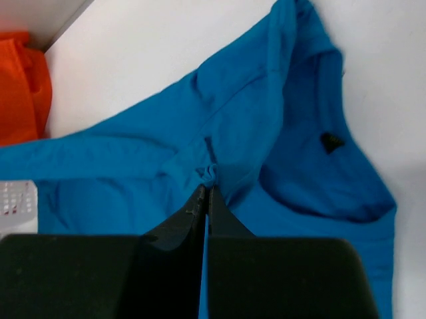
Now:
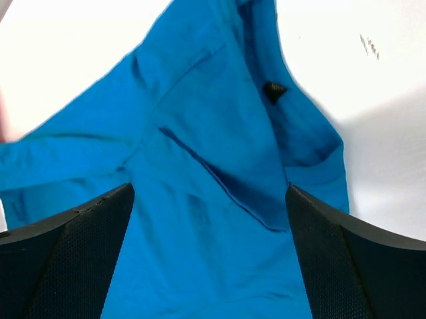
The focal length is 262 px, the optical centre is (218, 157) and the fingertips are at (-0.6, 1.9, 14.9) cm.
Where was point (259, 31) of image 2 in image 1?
[323, 83]
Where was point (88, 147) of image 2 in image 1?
[137, 149]
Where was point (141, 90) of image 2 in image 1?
[198, 101]
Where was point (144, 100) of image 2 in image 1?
[198, 111]
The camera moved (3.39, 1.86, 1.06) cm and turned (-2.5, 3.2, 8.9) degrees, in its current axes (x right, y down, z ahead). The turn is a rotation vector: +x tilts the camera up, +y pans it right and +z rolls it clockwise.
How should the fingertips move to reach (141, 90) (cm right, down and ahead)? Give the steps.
Match in image 1: (198, 101)
Lens distortion: small
With the camera's turn undone = (198, 101) rotated by (2.5, -3.2, -8.9) degrees = (173, 94)
Parallax in x = 173 - 141 = 32 px
Pixels from centre = 173 - 218 = -45 px
Depth = (focal length · move right - pixels from centre · move ahead) / parallax = (262 · 3.39 - (-45) · 1.06) / 32 = (888.18 - (-47.7)) / 32 = 935.88 / 32 = 29.2 cm
Right of the camera ≈ -8.7 cm
Down from the camera ≈ -7.6 cm
From the fingertips = (right, down, depth) - fingertips = (-8.7, -7.6, 29.2) - (-0.6, 1.9, 14.9) = (-8.1, -9.5, 14.3) cm
Between the fingers? no
